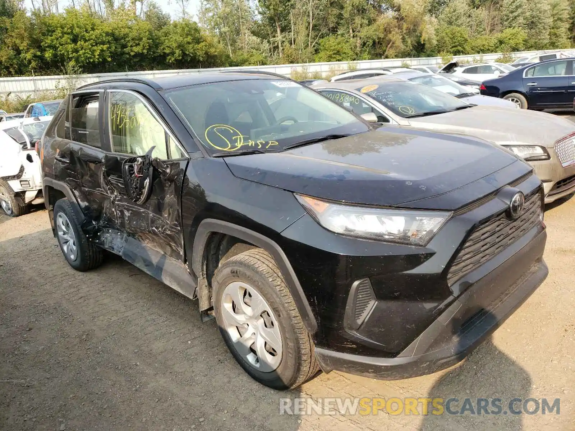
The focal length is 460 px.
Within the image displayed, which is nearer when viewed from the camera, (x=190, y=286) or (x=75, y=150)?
(x=190, y=286)

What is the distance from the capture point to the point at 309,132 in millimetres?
3355

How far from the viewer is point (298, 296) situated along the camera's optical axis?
2350 millimetres

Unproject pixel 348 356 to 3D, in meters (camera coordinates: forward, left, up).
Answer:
(2.30, -0.31, -0.71)

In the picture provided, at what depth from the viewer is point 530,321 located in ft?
10.5

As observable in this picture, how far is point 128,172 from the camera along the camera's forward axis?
341cm

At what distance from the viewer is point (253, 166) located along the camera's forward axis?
2689 mm

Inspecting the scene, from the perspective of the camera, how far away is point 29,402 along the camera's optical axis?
2.88 m

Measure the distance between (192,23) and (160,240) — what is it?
133 feet

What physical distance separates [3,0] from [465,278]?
4231 cm

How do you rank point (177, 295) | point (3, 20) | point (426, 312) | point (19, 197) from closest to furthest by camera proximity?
1. point (426, 312)
2. point (177, 295)
3. point (19, 197)
4. point (3, 20)

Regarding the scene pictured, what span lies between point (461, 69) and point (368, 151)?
19236mm

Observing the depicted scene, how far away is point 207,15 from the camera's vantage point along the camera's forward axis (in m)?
48.9

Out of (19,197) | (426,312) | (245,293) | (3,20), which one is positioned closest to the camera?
(426,312)

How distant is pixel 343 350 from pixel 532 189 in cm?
152

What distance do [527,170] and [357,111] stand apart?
3.76 m

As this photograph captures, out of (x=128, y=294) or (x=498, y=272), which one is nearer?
(x=498, y=272)

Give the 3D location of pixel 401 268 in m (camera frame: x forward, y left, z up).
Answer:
(2.13, -0.53, -0.25)

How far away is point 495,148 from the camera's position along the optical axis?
9.84ft

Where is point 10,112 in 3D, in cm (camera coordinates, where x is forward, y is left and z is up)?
(2508, 1514, 561)

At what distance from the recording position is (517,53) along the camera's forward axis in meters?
37.4

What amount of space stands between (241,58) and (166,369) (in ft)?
145

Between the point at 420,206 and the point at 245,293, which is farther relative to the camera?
the point at 245,293
